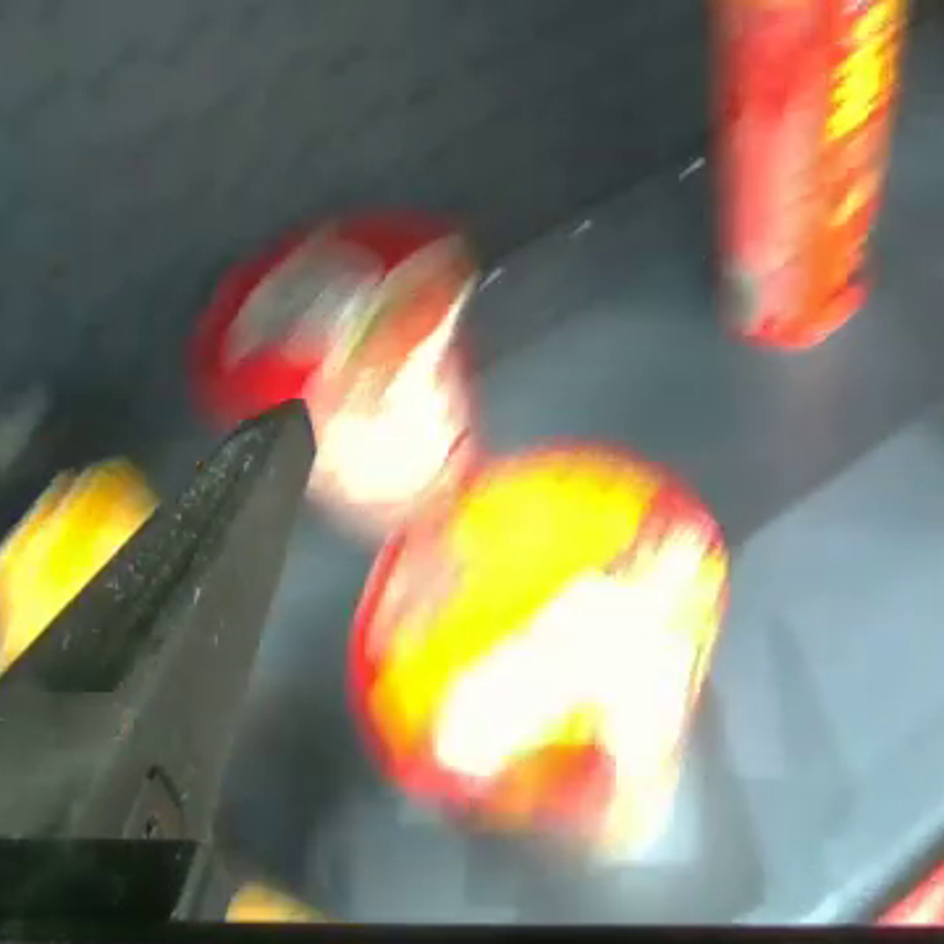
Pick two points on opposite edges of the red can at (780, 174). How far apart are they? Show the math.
Physical size ~ 6.9 cm
Endpoints: (719, 174), (882, 174)
Size in pixels = 882 - 719 = 163 px
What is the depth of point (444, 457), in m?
0.34
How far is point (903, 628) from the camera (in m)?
0.31
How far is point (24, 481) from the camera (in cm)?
30.0
